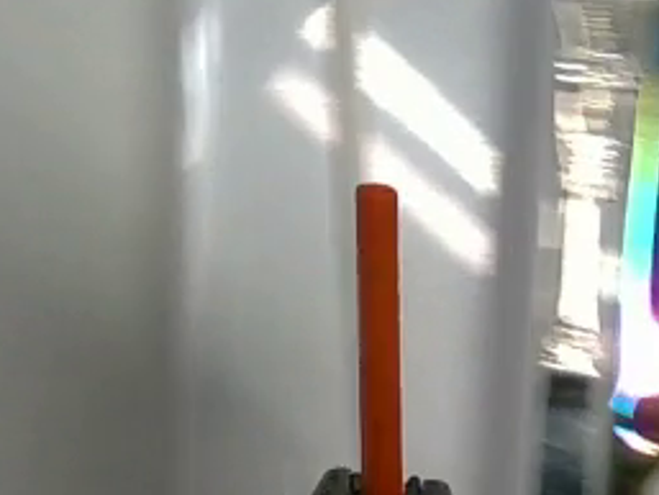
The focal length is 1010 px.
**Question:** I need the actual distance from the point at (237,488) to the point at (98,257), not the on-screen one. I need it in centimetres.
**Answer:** 6.6 cm

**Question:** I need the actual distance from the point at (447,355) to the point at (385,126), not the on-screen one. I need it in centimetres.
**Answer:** 5.9 cm

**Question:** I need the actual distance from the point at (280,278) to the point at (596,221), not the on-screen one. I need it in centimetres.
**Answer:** 8.1 cm

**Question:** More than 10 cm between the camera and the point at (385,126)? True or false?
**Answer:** True.

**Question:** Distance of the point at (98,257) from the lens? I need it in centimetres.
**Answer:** 25.4 cm or so.

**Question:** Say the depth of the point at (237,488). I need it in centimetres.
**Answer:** Looks like 25.4 cm.

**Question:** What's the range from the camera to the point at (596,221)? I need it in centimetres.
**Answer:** Depth: 25.5 cm.

